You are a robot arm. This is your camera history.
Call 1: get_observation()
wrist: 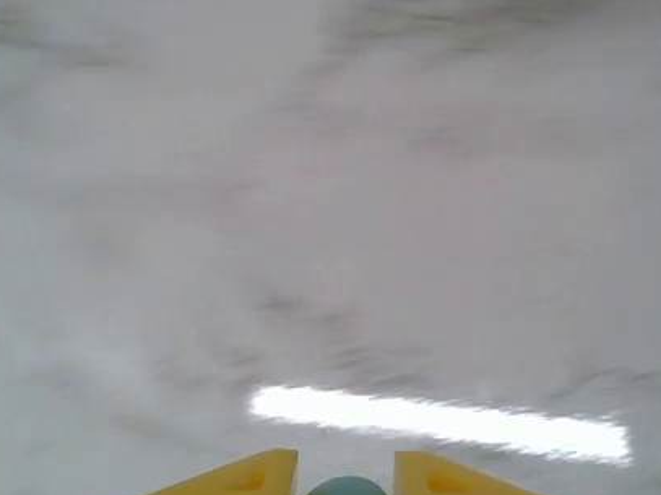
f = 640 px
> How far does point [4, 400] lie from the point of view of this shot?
By my estimate, point [4, 400] is 0.263 m from the camera.
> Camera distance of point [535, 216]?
The distance between the lens and point [535, 216] is 0.152 m.
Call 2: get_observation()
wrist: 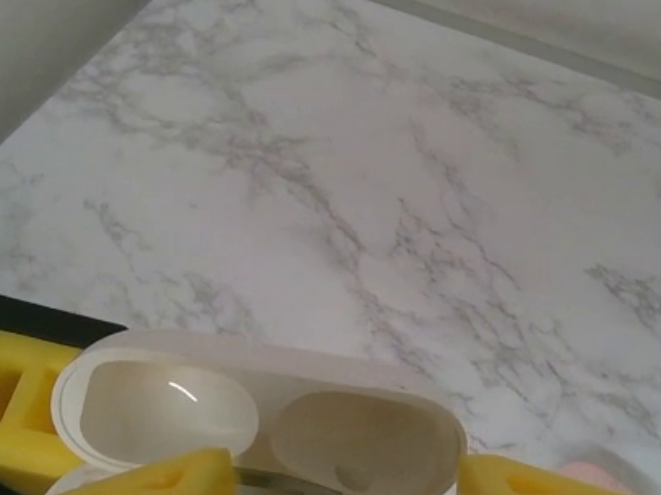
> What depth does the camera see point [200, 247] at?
Along the camera's viewing axis, point [200, 247] is 0.538 m out.
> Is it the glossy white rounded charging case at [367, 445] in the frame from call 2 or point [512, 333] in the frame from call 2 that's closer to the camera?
From the camera's viewpoint, the closer of the glossy white rounded charging case at [367, 445] in the frame from call 2 and point [512, 333] in the frame from call 2 is the glossy white rounded charging case at [367, 445] in the frame from call 2.
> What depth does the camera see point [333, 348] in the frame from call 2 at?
Point [333, 348] in the frame from call 2 is at a depth of 0.469 m.
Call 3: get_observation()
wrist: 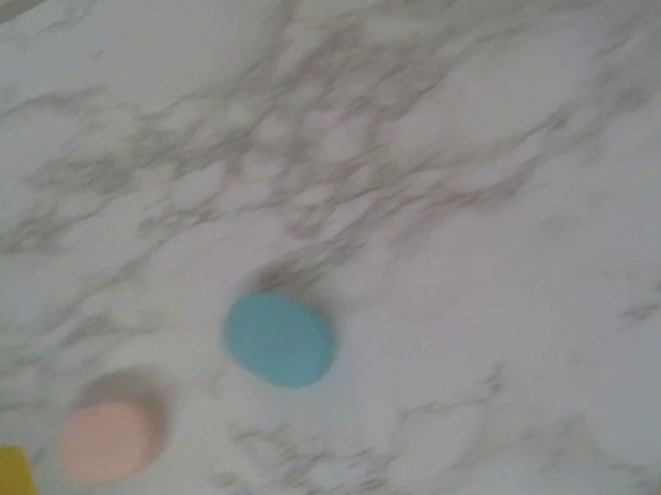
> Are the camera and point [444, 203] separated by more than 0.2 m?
yes
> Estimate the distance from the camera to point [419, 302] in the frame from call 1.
Relative to the camera, point [419, 302] in the frame from call 1 sits at a depth of 0.173 m.
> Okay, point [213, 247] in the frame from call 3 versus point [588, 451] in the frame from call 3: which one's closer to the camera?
Looking at point [213, 247] in the frame from call 3 and point [588, 451] in the frame from call 3, the camera sits closer to point [588, 451] in the frame from call 3.
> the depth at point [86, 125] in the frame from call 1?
Point [86, 125] in the frame from call 1 sits 0.196 m from the camera.
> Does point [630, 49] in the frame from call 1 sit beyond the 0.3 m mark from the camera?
no
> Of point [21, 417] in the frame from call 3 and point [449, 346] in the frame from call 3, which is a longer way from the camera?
Between point [21, 417] in the frame from call 3 and point [449, 346] in the frame from call 3, the more distant from the lens is point [21, 417] in the frame from call 3.
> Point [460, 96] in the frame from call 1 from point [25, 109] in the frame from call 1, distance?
The 3D distance between point [460, 96] in the frame from call 1 and point [25, 109] in the frame from call 1 comes to 0.139 m.
